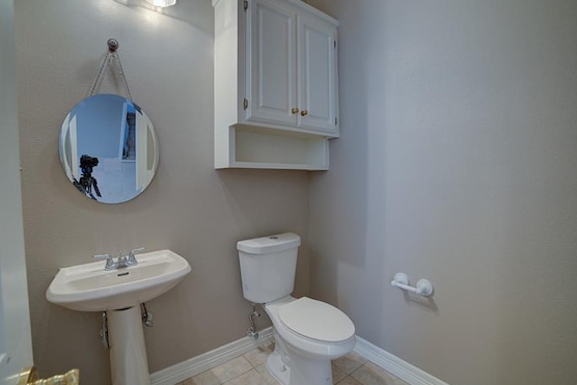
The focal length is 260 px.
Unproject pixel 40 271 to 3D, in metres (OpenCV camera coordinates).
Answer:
(-1.12, 0.36, 1.15)

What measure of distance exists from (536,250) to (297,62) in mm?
1542

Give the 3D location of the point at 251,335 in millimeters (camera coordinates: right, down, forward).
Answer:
(-263, 1004, 1831)

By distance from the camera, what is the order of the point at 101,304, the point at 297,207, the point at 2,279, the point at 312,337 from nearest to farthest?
the point at 2,279
the point at 101,304
the point at 312,337
the point at 297,207

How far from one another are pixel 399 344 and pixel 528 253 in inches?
34.7

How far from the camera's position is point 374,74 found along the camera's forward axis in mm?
1665

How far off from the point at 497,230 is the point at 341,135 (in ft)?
3.40

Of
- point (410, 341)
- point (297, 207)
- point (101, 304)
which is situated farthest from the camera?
point (297, 207)

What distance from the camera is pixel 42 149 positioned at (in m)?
1.13

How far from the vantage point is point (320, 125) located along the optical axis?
68.6 inches

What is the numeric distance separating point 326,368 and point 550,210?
1280mm

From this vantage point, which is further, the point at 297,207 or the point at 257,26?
the point at 297,207

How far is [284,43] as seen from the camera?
158 centimetres

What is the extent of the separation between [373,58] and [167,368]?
226cm

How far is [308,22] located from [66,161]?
1.60 m

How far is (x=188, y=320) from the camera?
157 centimetres

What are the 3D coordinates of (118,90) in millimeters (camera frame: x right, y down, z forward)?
(-878, -526, 1305)

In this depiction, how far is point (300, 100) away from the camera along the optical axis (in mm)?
1648

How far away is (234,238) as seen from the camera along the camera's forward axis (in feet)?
5.70

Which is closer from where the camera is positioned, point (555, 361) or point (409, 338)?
point (555, 361)

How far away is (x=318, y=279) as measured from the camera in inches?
82.6

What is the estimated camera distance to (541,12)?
1.11m
